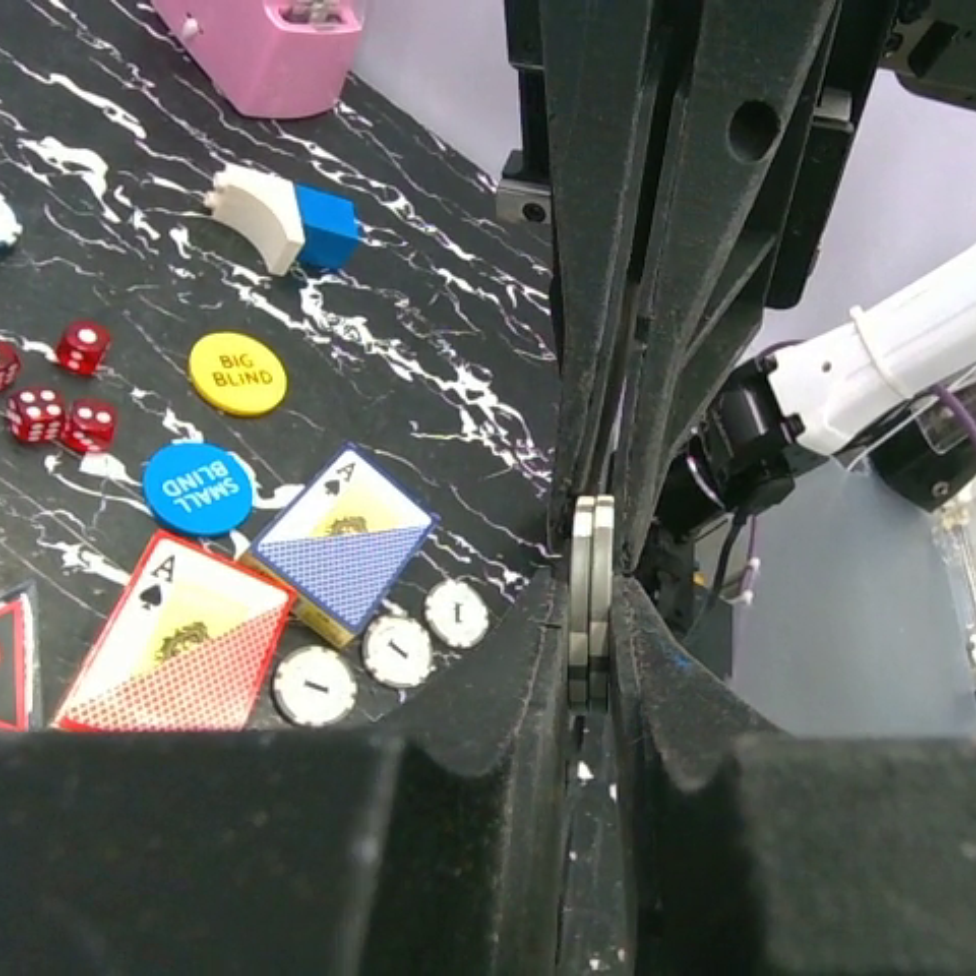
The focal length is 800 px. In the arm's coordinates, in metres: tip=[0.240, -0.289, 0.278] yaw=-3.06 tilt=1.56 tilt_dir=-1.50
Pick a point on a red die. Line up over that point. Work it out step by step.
Red die: pixel (82, 344)
Where the gripper would land: (176, 866)
Gap right in the image ≈ -0.115 m
Gap up in the image ≈ 0.202 m
Image right, in the arm's axes = (cos(yaw), sin(yaw)) = (cos(-3.06), sin(-3.06)) = (-0.997, -0.082)
Image up, in the arm's axes = (-sin(yaw), cos(yaw)) = (0.082, -0.997)
Move = gap right × image right + gap up × image up = -0.115 × (-0.997, -0.082) + 0.202 × (0.082, -0.997) = (0.131, -0.192) m
New position = tip + move = (0.240, -0.289) + (0.131, -0.192) = (0.371, -0.481) m
Length of the move = √(0.131² + (-0.192)²) = 0.232 m
Lined up before the move (within 0.02 m)? 0.232 ≥ 0.02, so no
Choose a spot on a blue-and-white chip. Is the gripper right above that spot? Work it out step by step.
Blue-and-white chip: pixel (1, 224)
Where the gripper would land: (176, 866)
Gap right in the image ≈ -0.169 m
Gap up in the image ≈ 0.255 m
Image right, in the arm's axes = (cos(yaw), sin(yaw)) = (cos(-3.06), sin(-3.06)) = (-0.997, -0.082)
Image up, in the arm's axes = (-sin(yaw), cos(yaw)) = (0.082, -0.997)
Move = gap right × image right + gap up × image up = -0.169 × (-0.997, -0.082) + 0.255 × (0.082, -0.997) = (0.189, -0.240) m
New position = tip + move = (0.240, -0.289) + (0.189, -0.240) = (0.429, -0.529) m
Length of the move = √(0.189² + (-0.240)²) = 0.305 m
Lined up (within 0.02 m)? 0.305 ≥ 0.02, so no
